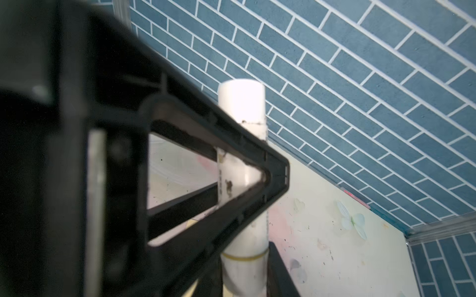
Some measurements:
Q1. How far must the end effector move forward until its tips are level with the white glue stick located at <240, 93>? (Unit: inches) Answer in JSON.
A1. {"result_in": 0.7}

